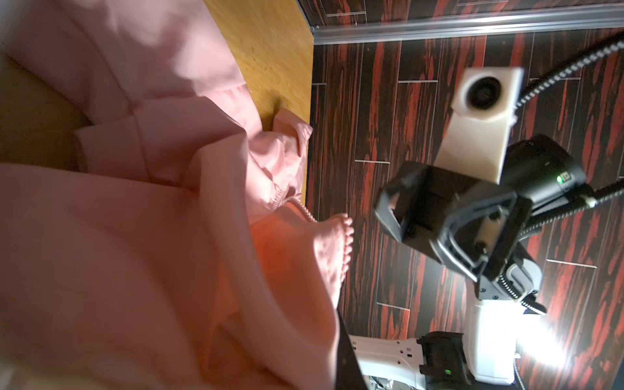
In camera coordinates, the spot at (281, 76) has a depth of forty-eight centimetres.
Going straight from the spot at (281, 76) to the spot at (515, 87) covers forty-four centimetres.
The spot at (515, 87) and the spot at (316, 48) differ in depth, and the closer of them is the spot at (515, 87).
